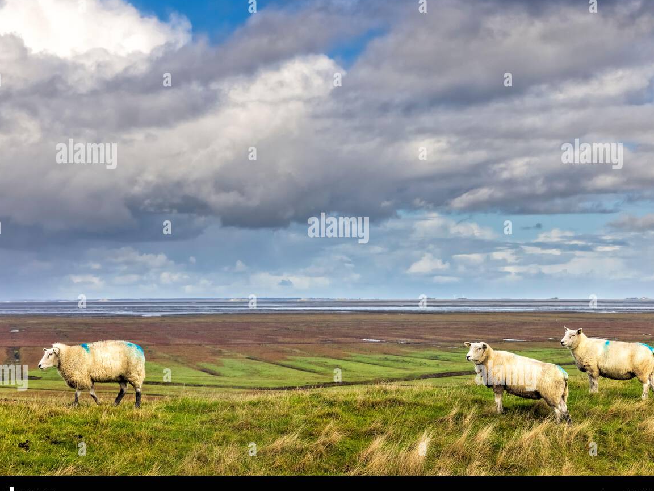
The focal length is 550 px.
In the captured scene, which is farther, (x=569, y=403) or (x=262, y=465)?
(x=569, y=403)

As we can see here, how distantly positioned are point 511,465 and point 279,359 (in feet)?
168

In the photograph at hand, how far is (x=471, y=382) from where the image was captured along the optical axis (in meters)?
23.7

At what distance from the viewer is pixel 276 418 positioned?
15497 mm

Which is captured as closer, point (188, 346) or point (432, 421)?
point (432, 421)

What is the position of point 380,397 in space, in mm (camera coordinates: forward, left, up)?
(17357, -1682, -4811)

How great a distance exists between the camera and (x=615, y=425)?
14.2 m

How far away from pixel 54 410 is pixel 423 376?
1389 inches

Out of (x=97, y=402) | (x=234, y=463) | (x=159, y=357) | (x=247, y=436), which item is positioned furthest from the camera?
(x=159, y=357)

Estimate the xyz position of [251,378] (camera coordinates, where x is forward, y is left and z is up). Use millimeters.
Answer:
(47047, 6407, -11326)

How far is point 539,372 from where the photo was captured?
14.4 metres

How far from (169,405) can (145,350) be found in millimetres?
53663

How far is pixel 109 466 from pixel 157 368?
43475 mm

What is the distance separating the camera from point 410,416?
614 inches

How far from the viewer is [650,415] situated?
1494 cm

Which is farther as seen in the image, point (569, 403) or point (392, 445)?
point (569, 403)

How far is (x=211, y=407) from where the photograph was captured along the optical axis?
673 inches

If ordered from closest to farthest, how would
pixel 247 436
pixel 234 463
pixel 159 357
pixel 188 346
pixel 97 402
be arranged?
pixel 234 463 → pixel 247 436 → pixel 97 402 → pixel 159 357 → pixel 188 346

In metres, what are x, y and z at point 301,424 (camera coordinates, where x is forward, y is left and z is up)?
(14.76, 0.69, -4.82)

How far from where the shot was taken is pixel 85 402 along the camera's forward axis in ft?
59.1

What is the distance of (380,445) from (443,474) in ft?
5.68

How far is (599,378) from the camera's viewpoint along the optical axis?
20.8 metres

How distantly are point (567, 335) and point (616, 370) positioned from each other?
1.72 metres
